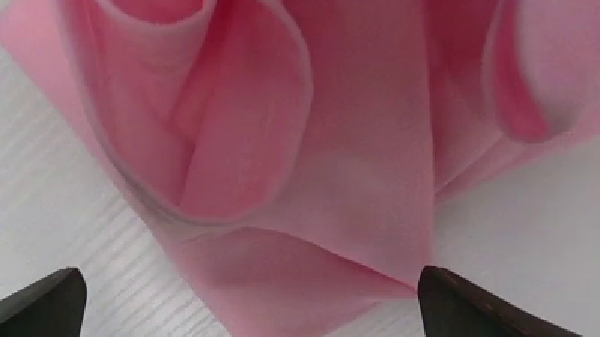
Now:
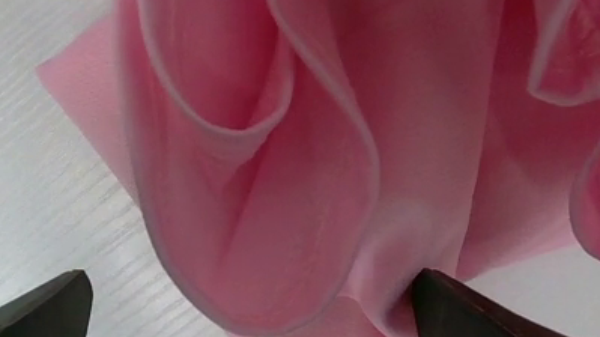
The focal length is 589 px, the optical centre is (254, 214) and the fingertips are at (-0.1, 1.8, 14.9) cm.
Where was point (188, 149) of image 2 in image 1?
[130, 73]
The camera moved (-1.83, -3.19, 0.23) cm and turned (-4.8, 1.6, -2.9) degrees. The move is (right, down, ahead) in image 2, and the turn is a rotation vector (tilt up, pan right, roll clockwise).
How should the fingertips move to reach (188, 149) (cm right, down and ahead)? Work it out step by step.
In image 1: (130, 73)
Lens distortion: small
With the camera's turn undone = (130, 73) rotated by (4.8, -1.6, 2.9) degrees = (118, 12)
Parallax in y = 12 − 149 = -137 px
Pixels from centre = 12 − 214 = -202 px
Depth = (focal length × move down − pixels from centre × move ahead) / parallax = (589 × (-3.19) − (-202) × 0.23) / (-137) = (-1878.91 − (-46.46)) / (-137) = -1832.45 / (-137) = 13.4 cm
Right of the camera = (x − centre x) × depth / focal length = (188 − 254) × 13.4 / 589 = -1.5 cm
Down from the camera = (y − centre y) × depth / focal length = (149 − 214) × 13.4 / 589 = -1.5 cm
Offset = (right, down, depth) − fingertips = (-1.5, -1.5, 13.4) − (-0.1, 1.8, 14.9) = (-1.4, -3.3, -1.5) cm
Between the fingers? no
